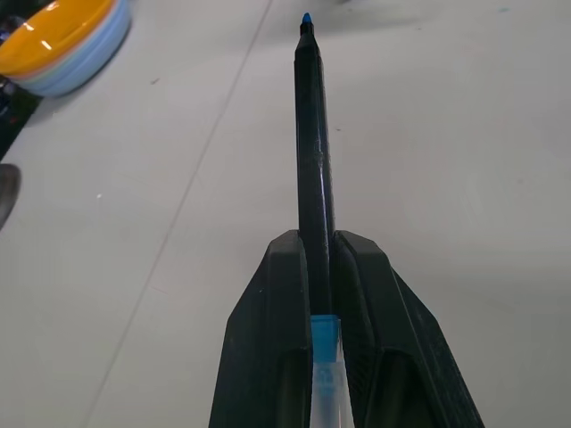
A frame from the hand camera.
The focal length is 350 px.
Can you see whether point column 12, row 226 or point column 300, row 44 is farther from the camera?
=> point column 12, row 226
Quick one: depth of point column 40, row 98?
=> roughly 52.7cm
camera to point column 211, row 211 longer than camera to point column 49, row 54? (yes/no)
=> no
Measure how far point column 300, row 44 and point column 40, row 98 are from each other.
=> roughly 56.4cm
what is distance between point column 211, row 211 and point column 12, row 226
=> roughly 29.4cm
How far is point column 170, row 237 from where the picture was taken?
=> roughly 25.5cm
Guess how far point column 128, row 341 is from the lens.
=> roughly 23.0cm
